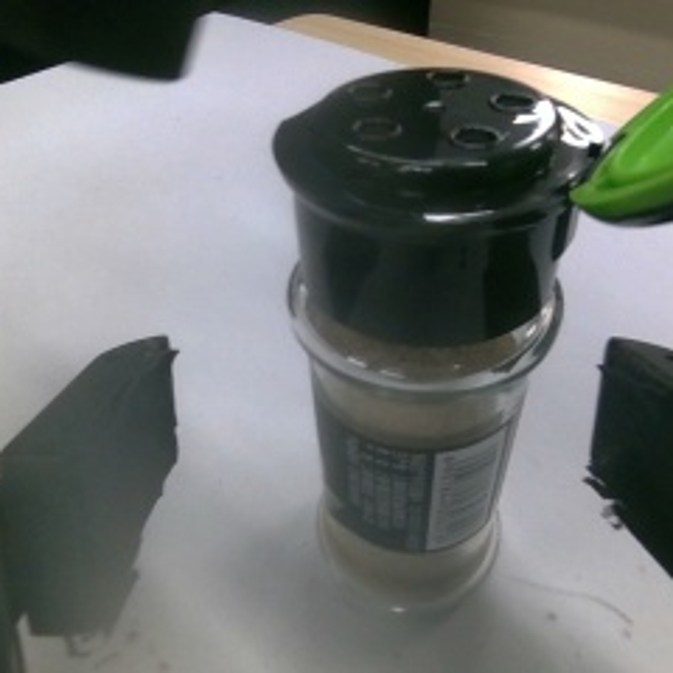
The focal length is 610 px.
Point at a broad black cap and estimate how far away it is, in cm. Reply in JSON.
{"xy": [436, 161], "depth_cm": 6.8}
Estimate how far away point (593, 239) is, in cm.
22.9
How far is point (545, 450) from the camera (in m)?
0.162
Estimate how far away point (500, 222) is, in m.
0.068
